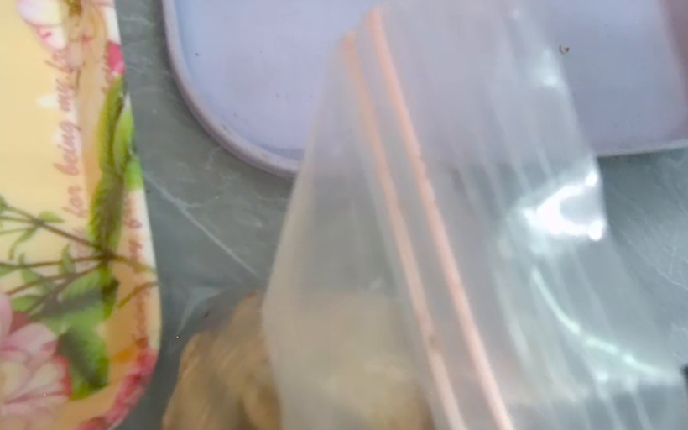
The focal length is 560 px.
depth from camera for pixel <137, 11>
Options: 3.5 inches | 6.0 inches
6.0 inches

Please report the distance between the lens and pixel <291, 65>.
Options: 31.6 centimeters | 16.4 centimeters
16.4 centimeters

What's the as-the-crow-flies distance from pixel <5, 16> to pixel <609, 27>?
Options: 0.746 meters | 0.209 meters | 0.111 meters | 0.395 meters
0.209 meters

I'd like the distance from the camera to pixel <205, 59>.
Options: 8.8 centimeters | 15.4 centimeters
15.4 centimeters

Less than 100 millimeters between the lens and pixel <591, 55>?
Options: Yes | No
No

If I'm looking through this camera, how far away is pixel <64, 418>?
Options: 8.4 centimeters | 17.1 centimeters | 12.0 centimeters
12.0 centimeters

